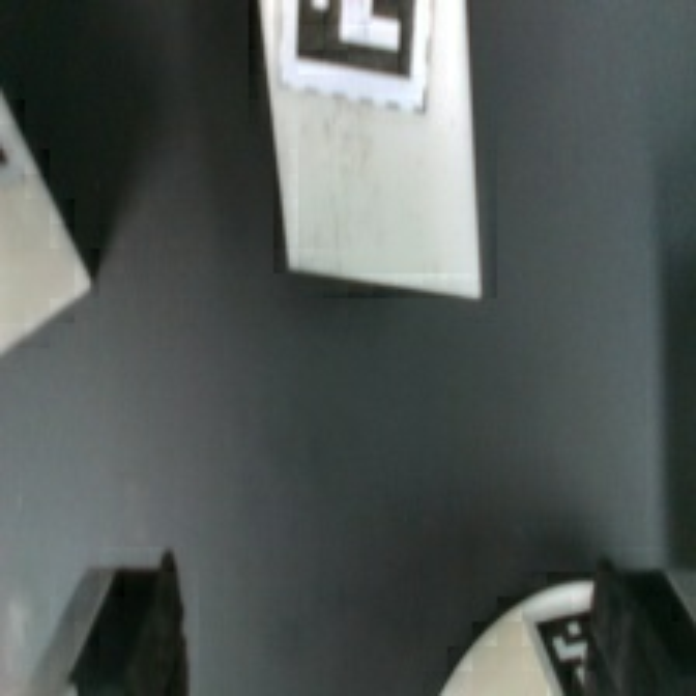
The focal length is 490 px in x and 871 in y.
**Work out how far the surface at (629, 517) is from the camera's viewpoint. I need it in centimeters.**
13.7 cm

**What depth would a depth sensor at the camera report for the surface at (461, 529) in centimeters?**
13.5 cm

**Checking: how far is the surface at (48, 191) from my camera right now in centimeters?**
12.0 cm

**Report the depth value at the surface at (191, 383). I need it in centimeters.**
12.8 cm

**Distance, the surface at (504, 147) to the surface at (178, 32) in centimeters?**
8.0 cm

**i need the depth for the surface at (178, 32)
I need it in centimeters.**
11.6 cm

